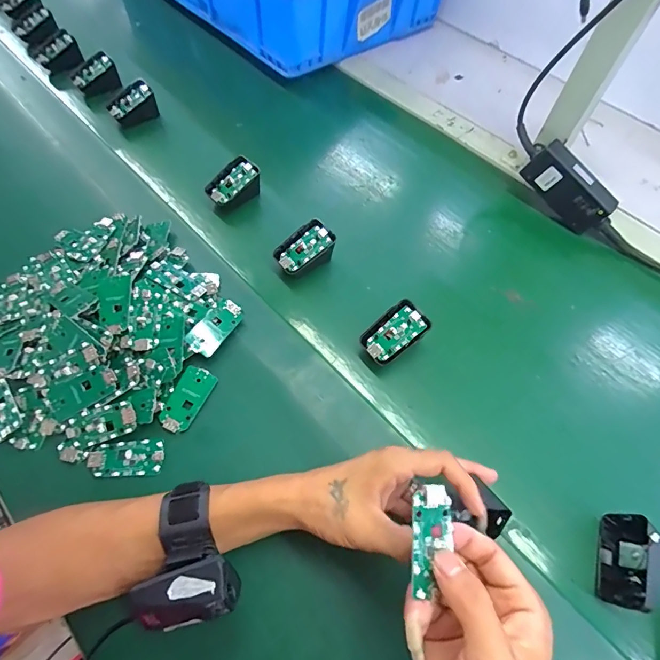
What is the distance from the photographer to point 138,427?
0.374 metres

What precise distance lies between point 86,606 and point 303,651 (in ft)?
0.537

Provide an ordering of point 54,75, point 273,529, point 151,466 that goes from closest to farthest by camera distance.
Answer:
point 273,529 → point 151,466 → point 54,75

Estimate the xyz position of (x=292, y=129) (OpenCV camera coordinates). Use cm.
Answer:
(-7.9, -42.5, 85.8)

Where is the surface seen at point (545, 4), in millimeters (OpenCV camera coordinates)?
(388, -586, 727)

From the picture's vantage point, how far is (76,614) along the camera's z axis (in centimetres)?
29.9

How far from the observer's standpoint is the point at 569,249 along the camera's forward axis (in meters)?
0.546

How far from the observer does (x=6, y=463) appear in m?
0.371

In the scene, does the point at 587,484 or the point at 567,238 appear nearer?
the point at 587,484

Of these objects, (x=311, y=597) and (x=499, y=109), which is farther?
(x=499, y=109)

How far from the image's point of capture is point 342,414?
385 mm

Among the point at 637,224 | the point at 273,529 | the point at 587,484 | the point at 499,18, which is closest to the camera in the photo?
the point at 273,529

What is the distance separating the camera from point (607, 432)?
41.3 centimetres

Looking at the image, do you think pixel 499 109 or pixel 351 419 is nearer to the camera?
pixel 351 419

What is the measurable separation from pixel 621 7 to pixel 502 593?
1.767ft

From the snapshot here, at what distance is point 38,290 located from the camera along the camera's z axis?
428mm

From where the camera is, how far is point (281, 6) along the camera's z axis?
1.937 feet

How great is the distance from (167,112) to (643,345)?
0.836 metres

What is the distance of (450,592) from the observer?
0.758ft

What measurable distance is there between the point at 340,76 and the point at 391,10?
0.144 m

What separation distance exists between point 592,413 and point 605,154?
0.440 m

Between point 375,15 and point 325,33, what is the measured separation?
0.132 meters

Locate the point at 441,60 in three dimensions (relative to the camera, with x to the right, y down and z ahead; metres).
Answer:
(0.209, -0.503, 0.754)
